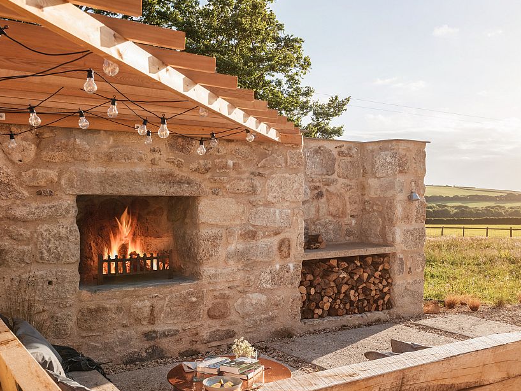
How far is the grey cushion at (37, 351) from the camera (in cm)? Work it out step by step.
Opposite edges: (15, 319), (63, 376)
Real size ~ 40.0 cm
Size in the image = sqrt((63 - 15)**2 + (376 - 319)**2) = 75 px
Focal length ~ 530 px
Depth = focal length * real size / size in the image = 530 * 40.0 / 75 = 282.7 cm
